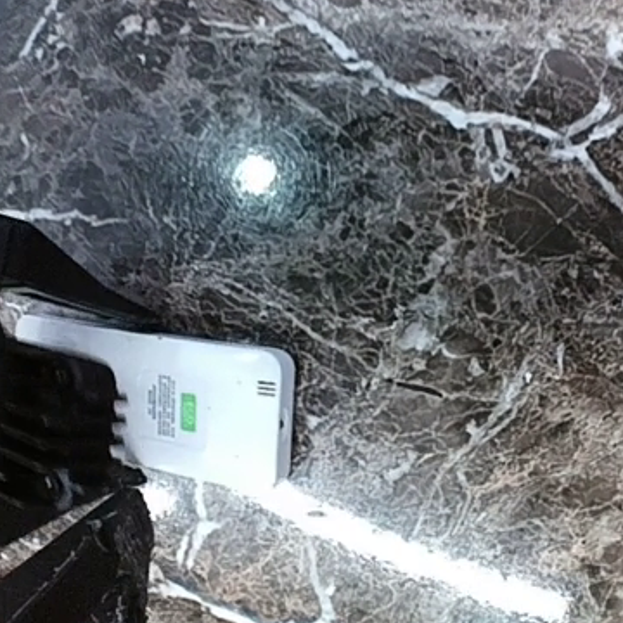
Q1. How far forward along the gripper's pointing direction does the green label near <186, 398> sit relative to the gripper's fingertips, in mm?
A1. About 98 millimeters, forward only.

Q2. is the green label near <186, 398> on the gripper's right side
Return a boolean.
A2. False

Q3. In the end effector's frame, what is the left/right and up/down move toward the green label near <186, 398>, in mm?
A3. Move 83 millimeters to the left and 61 millimeters down.

